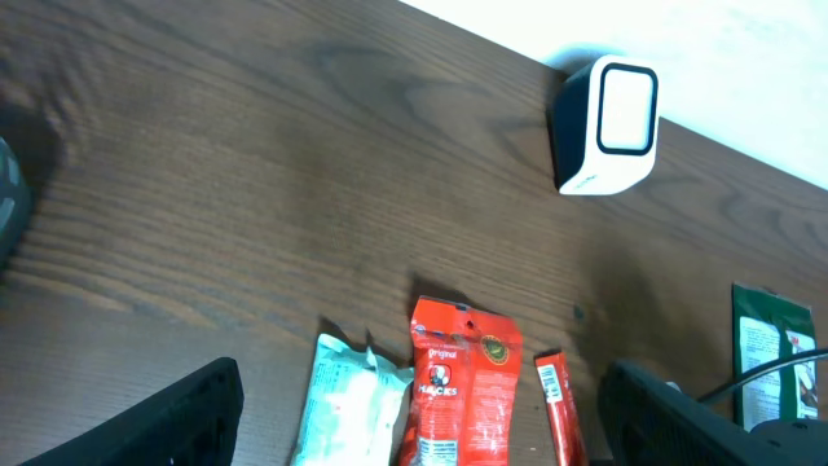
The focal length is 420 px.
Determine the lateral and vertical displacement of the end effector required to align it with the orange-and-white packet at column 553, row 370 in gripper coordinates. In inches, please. 5.2 inches right, 8.9 inches down
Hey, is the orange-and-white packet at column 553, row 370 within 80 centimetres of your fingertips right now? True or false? true
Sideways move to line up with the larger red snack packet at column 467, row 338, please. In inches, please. 1.7 inches right
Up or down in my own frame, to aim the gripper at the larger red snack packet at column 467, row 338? down
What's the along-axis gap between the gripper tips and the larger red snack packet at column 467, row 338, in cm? 20.8 centimetres
